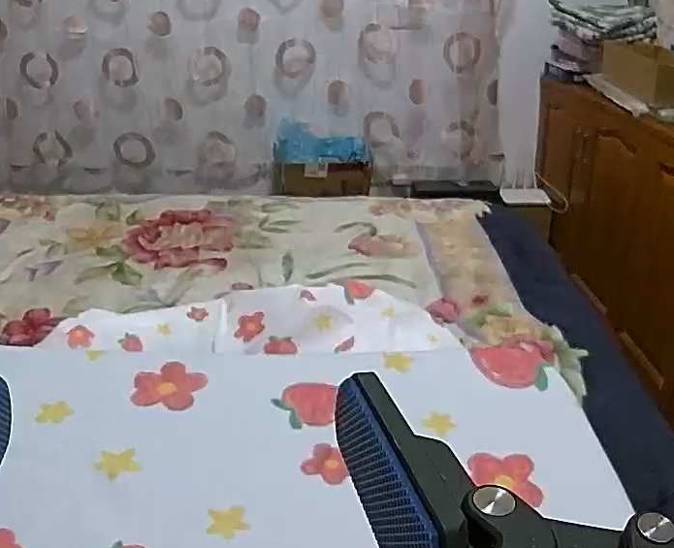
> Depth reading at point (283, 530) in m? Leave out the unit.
0.31
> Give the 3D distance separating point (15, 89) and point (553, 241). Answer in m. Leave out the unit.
2.11
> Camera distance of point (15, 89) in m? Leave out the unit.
1.91
